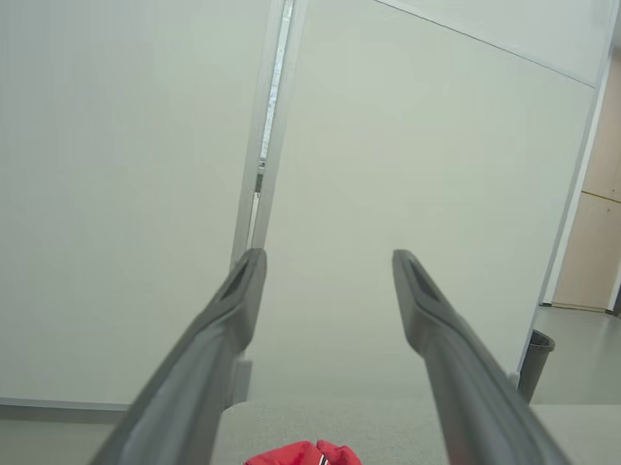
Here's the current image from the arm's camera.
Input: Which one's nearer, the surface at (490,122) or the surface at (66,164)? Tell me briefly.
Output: The surface at (66,164), by the look of it.
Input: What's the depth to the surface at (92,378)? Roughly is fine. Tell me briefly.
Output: 80 centimetres from the camera.
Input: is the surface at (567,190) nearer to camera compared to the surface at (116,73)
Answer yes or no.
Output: No.
